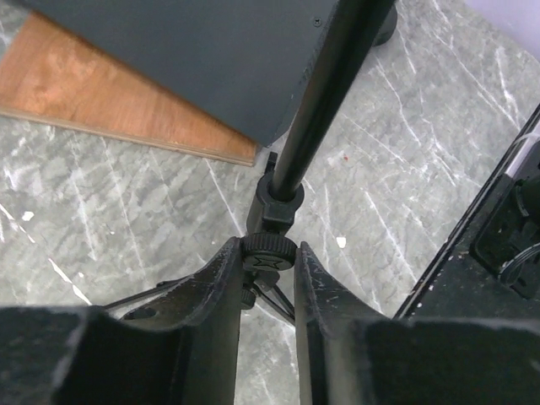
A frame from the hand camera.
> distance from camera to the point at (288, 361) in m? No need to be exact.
The point at (288, 361) sits about 0.05 metres away.
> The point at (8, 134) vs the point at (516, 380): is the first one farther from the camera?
yes
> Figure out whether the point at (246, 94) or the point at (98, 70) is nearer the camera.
The point at (246, 94) sits closer.
